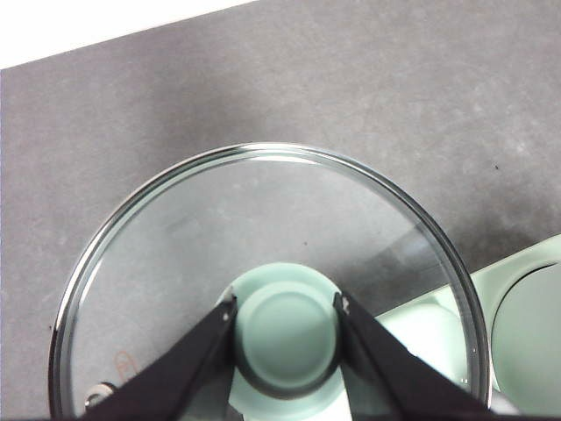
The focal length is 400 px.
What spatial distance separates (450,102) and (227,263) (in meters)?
0.302

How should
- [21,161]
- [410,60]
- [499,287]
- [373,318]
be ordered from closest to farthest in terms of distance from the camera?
[373,318] < [499,287] < [21,161] < [410,60]

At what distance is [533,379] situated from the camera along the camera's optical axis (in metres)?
0.261

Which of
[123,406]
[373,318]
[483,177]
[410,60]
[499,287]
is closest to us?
[123,406]

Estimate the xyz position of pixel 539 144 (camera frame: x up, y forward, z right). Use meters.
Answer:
(0.073, 0.437, 0.276)

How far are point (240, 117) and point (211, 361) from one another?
1.175 ft

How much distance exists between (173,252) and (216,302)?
6.2 centimetres

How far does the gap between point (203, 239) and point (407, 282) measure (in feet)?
0.644

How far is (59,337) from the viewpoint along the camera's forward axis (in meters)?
0.137

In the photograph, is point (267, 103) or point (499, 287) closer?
point (499, 287)

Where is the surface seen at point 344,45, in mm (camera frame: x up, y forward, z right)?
(191, 460, 66)

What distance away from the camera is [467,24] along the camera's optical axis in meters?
0.484

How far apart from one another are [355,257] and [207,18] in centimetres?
31.6

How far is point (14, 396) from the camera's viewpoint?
0.324m

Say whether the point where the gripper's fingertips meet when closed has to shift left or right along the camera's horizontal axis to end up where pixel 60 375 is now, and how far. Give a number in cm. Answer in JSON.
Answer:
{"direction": "left", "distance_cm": 7.7}

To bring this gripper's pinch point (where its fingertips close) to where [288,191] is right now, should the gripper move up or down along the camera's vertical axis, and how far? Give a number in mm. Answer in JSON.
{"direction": "up", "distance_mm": 49}

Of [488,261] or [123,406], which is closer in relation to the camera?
[123,406]

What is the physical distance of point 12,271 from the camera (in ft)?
1.161

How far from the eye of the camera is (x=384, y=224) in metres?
0.395

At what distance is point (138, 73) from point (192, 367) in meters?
0.414

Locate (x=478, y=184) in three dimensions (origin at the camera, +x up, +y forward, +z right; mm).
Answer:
(27, 416, 199)

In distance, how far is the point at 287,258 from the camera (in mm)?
377

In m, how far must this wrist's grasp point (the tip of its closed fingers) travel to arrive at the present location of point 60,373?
0.082

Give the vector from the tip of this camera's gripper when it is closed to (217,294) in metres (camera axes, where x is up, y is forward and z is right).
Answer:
(-0.046, 0.240, -0.064)

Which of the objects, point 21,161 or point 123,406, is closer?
point 123,406

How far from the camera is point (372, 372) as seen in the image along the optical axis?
8.3 cm

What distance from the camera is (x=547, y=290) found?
295 mm
